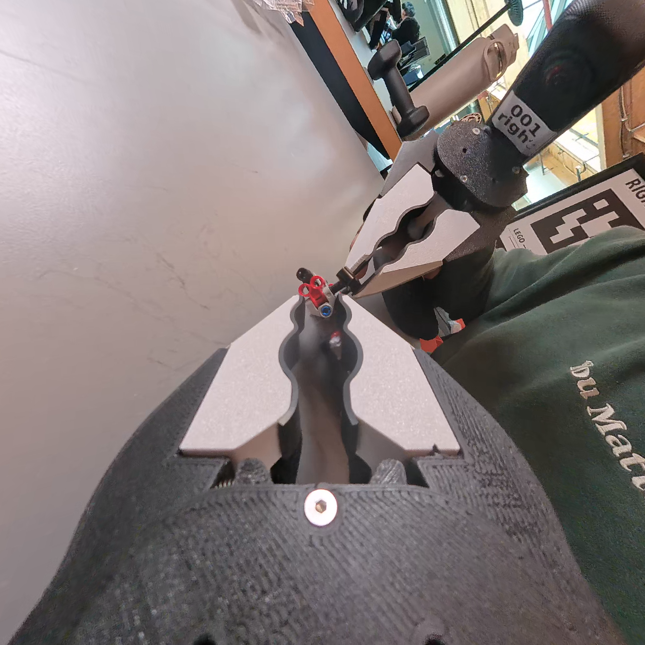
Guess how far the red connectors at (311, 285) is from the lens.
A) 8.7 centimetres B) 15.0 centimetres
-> B)
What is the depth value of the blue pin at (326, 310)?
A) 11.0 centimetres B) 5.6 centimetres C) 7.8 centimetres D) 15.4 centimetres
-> D)
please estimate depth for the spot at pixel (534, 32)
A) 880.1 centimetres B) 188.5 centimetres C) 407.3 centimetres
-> C)
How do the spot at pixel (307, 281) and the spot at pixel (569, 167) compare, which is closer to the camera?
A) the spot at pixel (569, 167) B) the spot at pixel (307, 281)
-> B)
